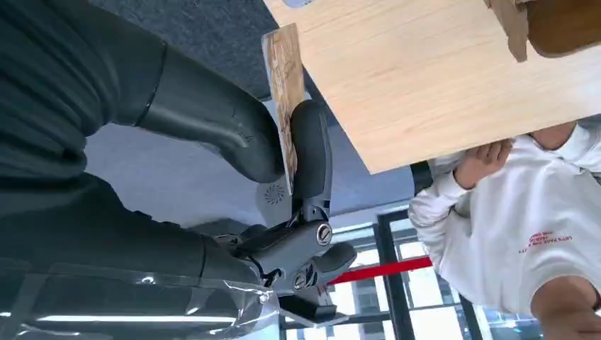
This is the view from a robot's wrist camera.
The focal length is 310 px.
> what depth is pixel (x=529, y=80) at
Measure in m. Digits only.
0.409
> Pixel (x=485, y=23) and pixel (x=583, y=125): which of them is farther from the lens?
pixel (x=583, y=125)
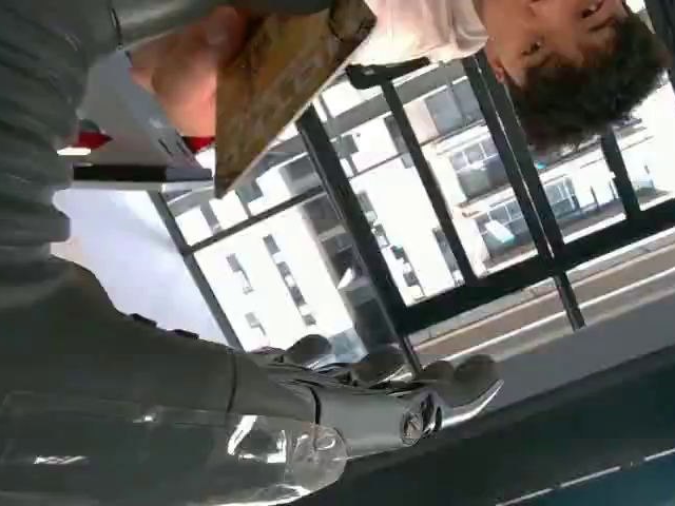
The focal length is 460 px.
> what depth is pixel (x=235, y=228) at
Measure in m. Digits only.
4.097
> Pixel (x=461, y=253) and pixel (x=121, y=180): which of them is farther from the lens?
pixel (x=461, y=253)
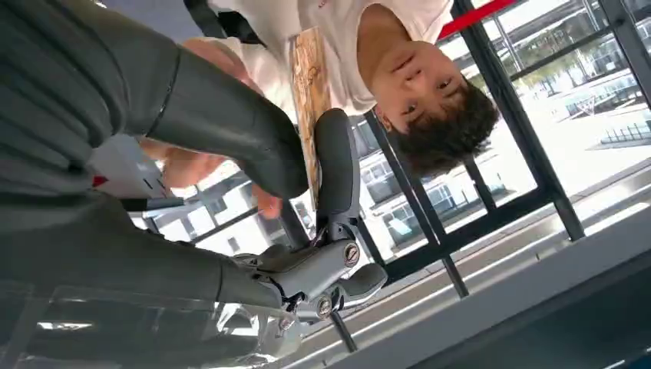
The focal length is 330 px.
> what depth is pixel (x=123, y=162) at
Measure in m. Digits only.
1.077
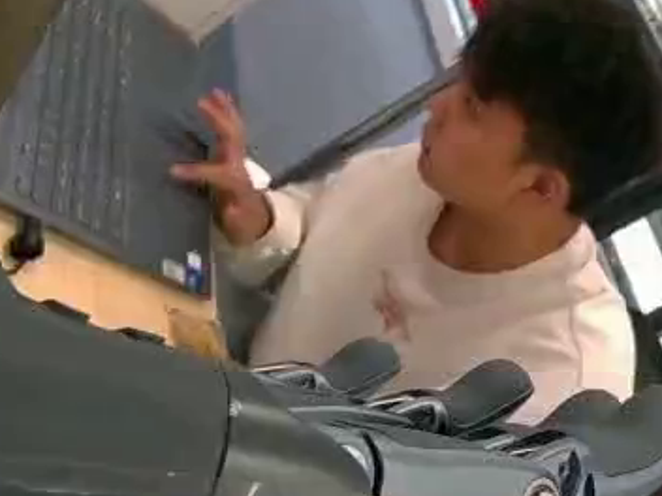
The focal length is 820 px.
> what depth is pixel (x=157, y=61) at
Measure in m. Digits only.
0.951
